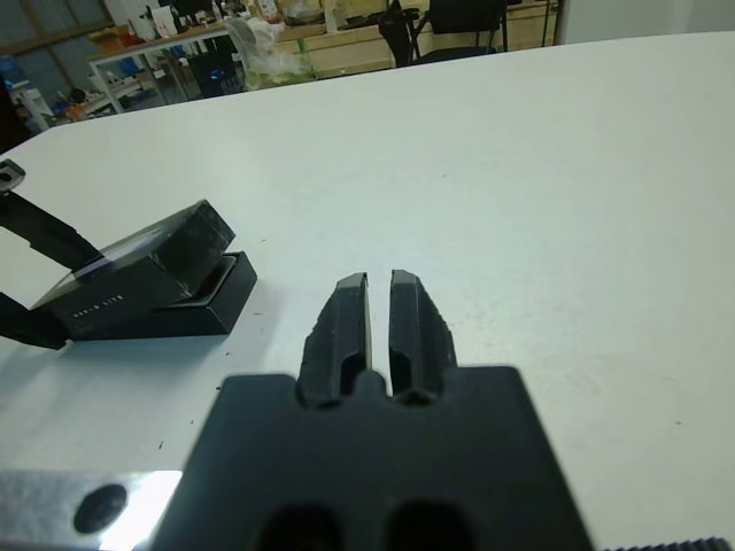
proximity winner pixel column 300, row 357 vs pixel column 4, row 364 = Pixel column 300, row 357
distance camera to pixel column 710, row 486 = 10.6 cm
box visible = 1
